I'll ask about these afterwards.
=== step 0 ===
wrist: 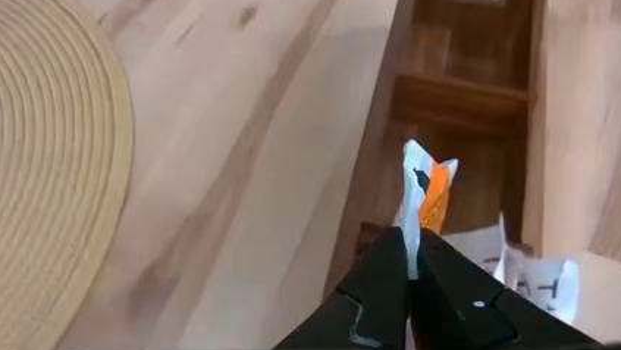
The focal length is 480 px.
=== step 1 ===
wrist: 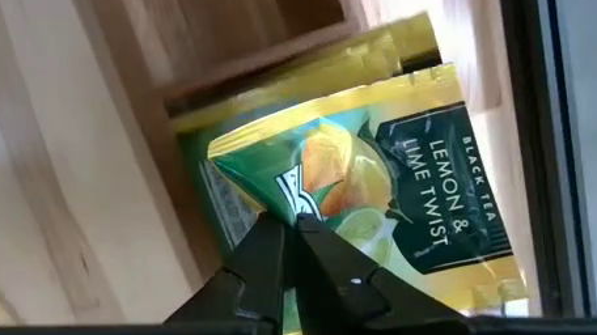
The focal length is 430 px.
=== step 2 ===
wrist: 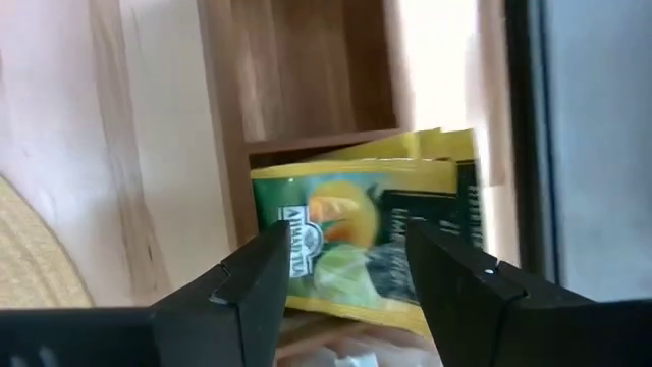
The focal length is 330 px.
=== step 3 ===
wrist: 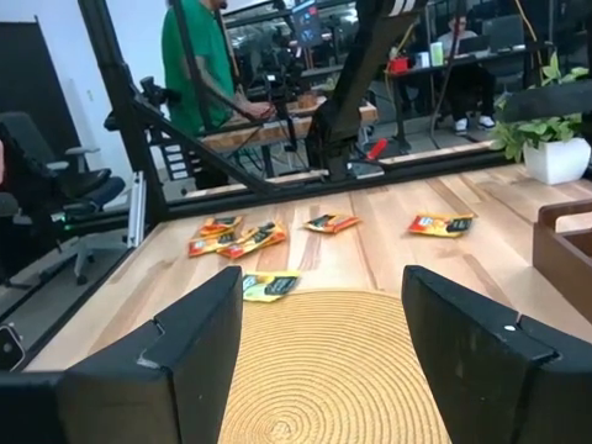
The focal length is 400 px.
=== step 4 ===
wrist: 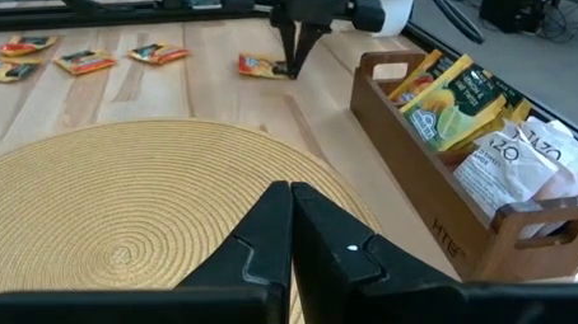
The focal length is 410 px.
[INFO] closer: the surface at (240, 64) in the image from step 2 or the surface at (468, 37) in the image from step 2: the surface at (240, 64) in the image from step 2
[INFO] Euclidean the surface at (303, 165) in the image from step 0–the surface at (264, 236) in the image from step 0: 43mm
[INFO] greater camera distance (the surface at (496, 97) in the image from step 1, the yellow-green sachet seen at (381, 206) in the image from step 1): the surface at (496, 97) in the image from step 1
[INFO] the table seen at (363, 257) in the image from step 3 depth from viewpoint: 516mm
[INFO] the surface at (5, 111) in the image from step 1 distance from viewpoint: 132mm
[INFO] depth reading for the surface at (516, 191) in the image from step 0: 226mm
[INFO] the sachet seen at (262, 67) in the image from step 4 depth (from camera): 552mm
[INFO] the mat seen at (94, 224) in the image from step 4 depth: 313mm
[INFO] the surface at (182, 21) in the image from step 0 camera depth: 303mm
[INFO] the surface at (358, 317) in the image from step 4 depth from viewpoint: 58mm
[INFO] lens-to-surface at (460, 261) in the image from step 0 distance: 82mm
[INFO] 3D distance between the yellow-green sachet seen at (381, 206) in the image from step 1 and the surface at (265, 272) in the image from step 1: 49mm
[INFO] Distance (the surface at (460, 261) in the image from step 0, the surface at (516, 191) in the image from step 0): 162mm
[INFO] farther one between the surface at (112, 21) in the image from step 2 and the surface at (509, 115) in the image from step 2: the surface at (509, 115) in the image from step 2
